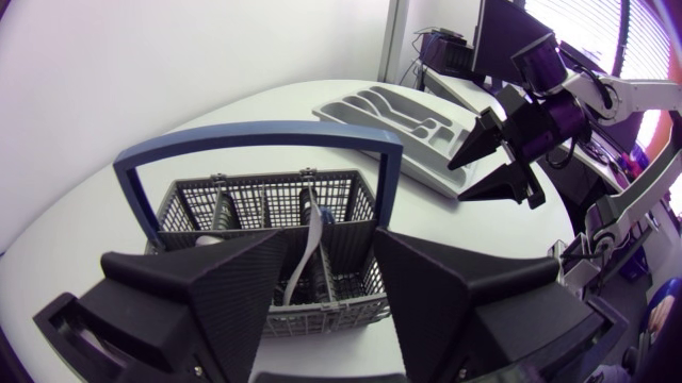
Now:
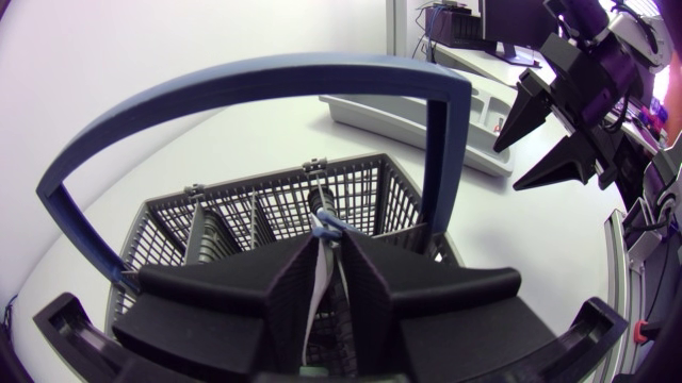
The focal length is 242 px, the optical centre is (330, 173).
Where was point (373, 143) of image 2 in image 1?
[352, 156]
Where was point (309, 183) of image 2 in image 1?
[302, 184]
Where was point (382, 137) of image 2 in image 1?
[359, 153]
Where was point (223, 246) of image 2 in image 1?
[232, 221]
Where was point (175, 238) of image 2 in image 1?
[192, 212]
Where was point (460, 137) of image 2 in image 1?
[396, 172]
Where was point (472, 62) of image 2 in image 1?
[458, 92]
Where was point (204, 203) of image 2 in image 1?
[223, 188]
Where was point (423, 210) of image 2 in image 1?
[375, 212]
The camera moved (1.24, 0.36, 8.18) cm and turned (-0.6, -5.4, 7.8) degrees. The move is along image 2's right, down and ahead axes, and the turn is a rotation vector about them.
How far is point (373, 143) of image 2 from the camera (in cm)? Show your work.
Same point in image 1: (352, 156)
Lens distortion: small
Corrected for the turn = (352, 156) rotated by (0.6, 5.4, -7.8) degrees = (372, 149)
Shift in y = 149 − 143 = 6 px, too small to triangulate
Depth ≈ 40.4 cm
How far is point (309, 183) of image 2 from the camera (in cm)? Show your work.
Same point in image 1: (302, 184)
Lens distortion: small
Corrected for the turn = (302, 184) rotated by (0.6, 5.4, -7.8) degrees = (326, 184)
Shift in x = 326 − 309 = 17 px
Pixels from centre = 326 − 330 = -4 px
Depth = (focal length × move right − pixels from centre × move ahead) / shift = (242 × 1.24 − (-4) × 8.18) / 17 = (300.08 − (-32.72)) / 17 = 332.8 / 17 = 19.6 cm
